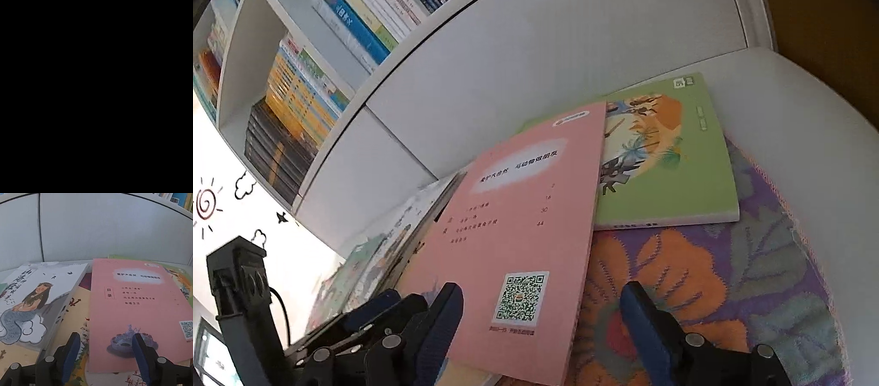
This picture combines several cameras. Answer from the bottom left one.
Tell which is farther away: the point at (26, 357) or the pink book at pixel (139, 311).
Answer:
the pink book at pixel (139, 311)
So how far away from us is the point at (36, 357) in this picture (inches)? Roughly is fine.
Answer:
roughly 3 inches
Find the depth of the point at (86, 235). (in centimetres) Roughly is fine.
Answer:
roughly 26 centimetres
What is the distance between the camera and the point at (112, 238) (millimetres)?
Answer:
roughly 273 millimetres
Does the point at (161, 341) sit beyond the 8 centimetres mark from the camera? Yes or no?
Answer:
yes
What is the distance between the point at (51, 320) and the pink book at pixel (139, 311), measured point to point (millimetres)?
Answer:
roughly 106 millimetres
